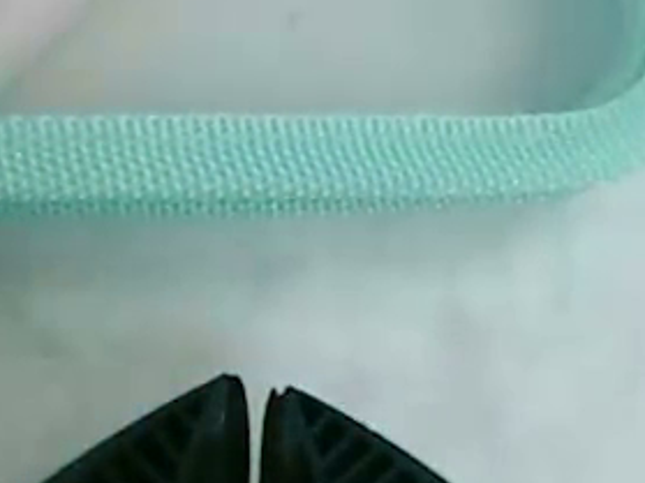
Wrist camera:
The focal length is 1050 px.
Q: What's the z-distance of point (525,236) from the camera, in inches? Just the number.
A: 6
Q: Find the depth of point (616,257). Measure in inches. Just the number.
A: 6
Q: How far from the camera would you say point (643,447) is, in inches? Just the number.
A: 6
